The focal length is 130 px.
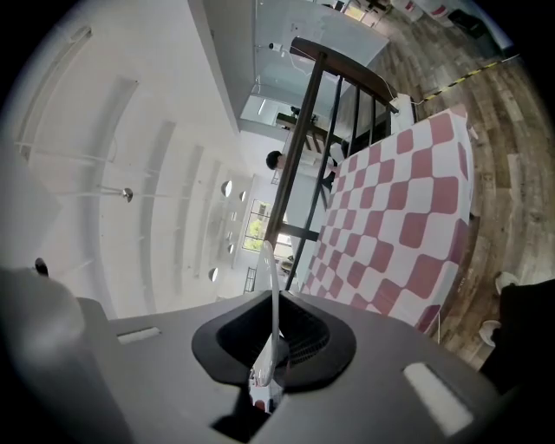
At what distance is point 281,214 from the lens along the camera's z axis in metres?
0.760

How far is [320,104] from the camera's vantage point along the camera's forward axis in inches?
119.47

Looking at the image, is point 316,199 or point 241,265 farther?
point 241,265

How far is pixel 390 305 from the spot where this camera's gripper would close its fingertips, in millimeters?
349

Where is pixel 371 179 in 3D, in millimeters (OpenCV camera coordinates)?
(344, -169, 414)

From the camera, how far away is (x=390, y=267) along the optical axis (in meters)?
0.277

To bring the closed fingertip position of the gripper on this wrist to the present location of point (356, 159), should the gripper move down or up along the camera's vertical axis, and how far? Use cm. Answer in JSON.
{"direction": "up", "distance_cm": 35.7}

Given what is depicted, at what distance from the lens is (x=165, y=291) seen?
323.6cm

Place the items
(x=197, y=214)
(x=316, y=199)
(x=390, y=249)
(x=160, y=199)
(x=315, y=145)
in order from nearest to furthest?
(x=390, y=249)
(x=316, y=199)
(x=315, y=145)
(x=160, y=199)
(x=197, y=214)

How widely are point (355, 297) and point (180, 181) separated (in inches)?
175.28

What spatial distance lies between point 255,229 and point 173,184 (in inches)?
163.78

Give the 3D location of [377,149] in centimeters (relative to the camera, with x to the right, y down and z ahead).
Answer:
(37.9, -28.8, 39.3)

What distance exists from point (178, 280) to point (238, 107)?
18.843ft

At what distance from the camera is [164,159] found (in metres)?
2.311

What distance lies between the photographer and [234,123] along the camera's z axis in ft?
7.960

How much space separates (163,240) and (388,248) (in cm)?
455.5

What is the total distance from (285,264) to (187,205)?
5315 millimetres

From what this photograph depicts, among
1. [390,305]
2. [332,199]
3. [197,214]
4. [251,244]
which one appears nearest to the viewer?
[390,305]

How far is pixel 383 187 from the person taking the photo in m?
0.353

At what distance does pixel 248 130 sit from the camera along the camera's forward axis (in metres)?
2.911

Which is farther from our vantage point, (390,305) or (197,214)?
(197,214)

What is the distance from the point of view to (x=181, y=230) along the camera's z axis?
377.8 centimetres

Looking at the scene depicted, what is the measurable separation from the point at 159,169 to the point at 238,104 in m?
2.385

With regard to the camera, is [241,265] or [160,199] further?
[241,265]

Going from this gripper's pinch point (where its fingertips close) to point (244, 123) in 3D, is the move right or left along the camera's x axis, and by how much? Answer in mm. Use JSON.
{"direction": "left", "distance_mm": 859}

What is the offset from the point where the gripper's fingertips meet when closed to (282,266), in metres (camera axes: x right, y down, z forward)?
(0.211, 2.199, 6.776)

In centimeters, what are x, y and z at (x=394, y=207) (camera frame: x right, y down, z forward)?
(33.1, -4.9, 30.5)
